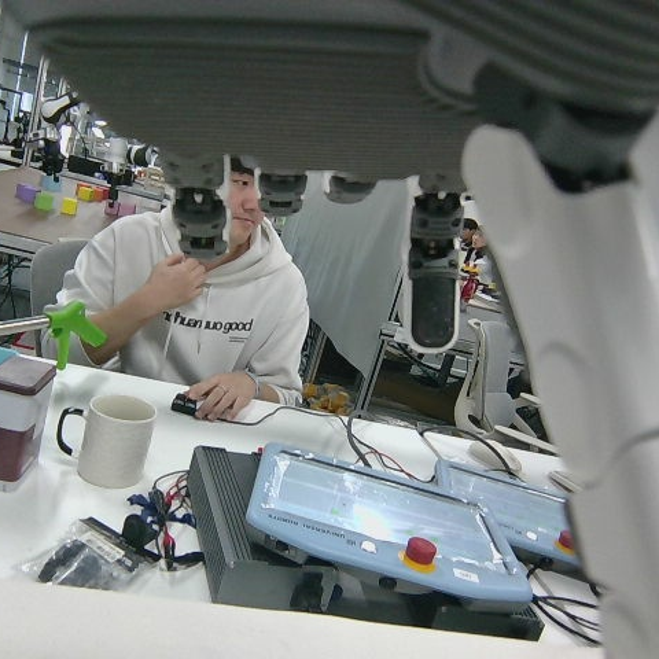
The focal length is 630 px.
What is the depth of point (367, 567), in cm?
59.8
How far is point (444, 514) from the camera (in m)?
0.738
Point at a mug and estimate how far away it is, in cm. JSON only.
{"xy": [125, 438], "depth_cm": 74.7}
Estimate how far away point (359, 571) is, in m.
0.599
